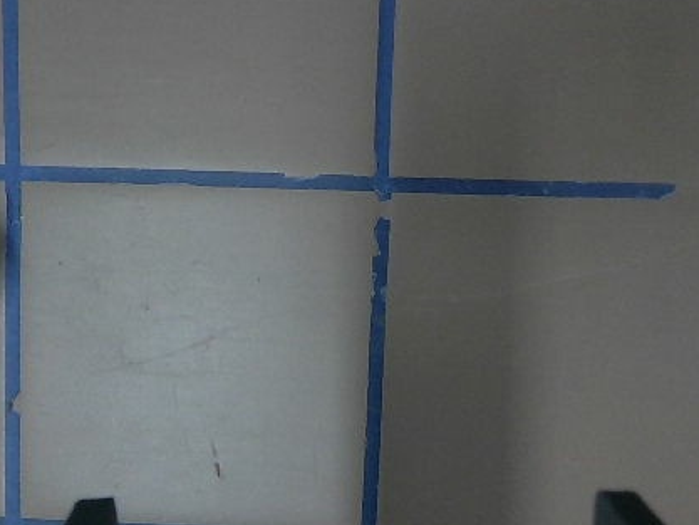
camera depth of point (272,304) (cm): 50.7
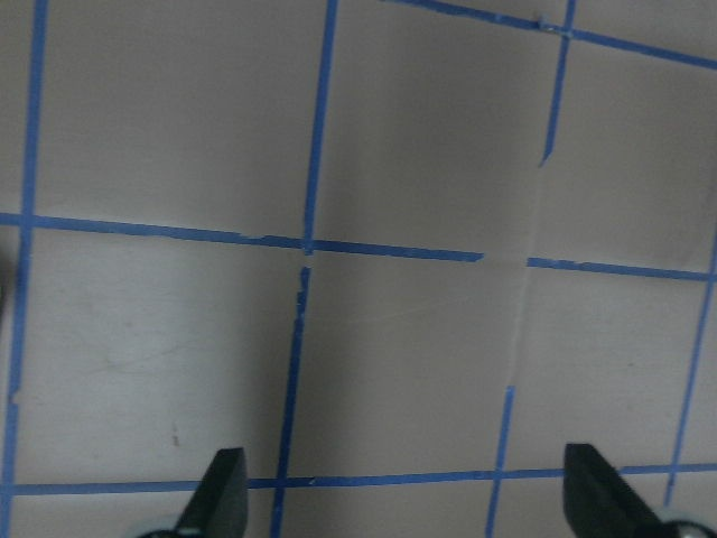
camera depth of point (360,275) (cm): 51.2
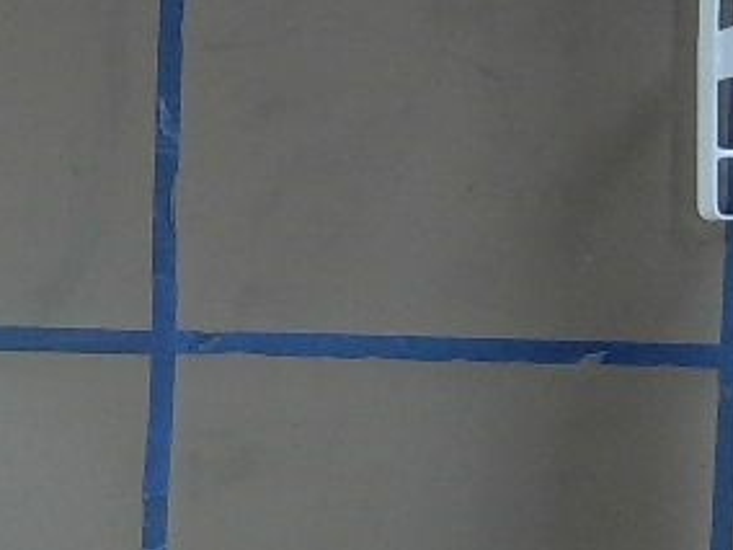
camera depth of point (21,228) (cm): 46.3
